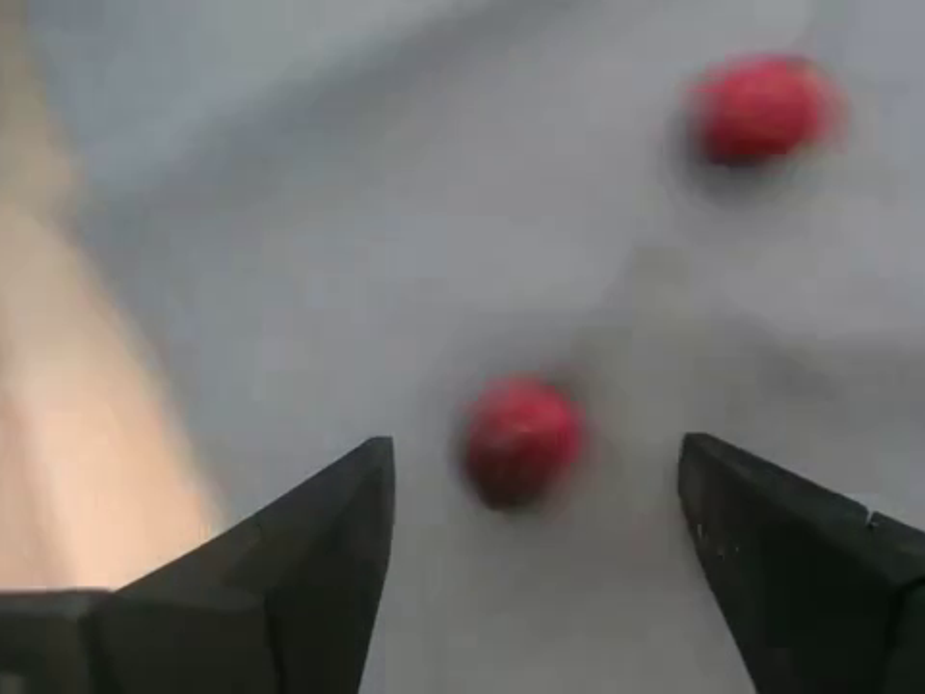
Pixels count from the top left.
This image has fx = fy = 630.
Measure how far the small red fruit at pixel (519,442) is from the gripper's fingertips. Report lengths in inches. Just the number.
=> 0.2
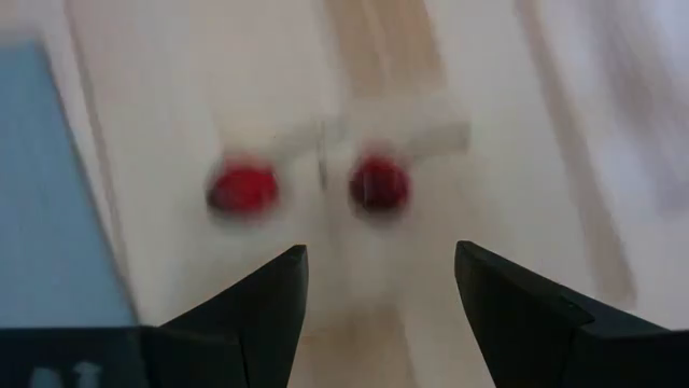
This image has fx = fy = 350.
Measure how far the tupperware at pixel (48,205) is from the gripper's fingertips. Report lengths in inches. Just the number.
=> 4.5
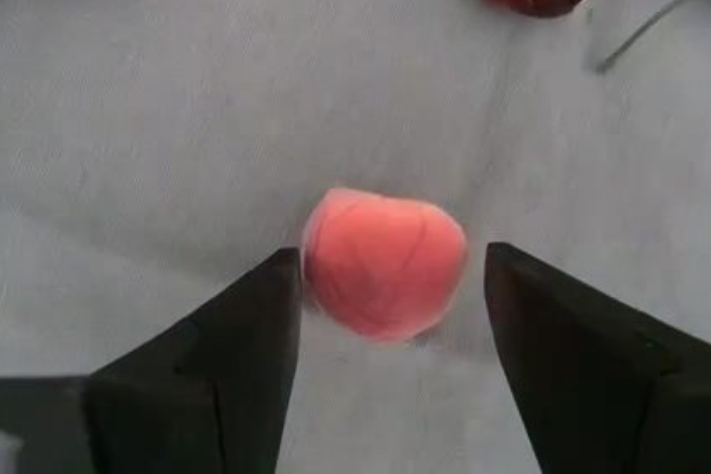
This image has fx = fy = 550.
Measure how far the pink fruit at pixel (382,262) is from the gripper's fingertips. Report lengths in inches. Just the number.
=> 0.2
